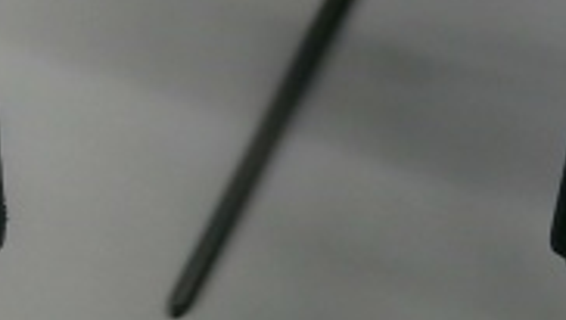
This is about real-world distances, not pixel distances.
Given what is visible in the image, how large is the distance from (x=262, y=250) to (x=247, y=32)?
51mm

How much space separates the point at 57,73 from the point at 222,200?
2.06 inches

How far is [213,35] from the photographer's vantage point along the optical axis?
0.16m

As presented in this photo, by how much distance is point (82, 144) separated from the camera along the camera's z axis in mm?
164

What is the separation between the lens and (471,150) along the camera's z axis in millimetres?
156

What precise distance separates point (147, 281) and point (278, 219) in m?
0.04

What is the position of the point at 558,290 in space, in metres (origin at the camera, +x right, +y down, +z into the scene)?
(0.059, 0.028, 0.156)

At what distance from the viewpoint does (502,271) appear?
157mm

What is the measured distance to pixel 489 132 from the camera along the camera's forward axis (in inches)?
6.12

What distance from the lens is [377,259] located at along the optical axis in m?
0.16

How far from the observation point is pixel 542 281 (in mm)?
156

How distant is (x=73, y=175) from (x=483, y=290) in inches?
3.91

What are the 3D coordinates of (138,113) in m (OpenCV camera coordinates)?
(-0.036, -0.011, 0.162)

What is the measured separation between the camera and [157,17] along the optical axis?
16.1cm

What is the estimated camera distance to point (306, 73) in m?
0.16

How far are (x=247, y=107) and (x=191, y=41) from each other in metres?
0.02

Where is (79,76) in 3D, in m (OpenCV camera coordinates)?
(-0.051, -0.021, 0.163)

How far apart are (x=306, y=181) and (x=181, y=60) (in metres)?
0.04
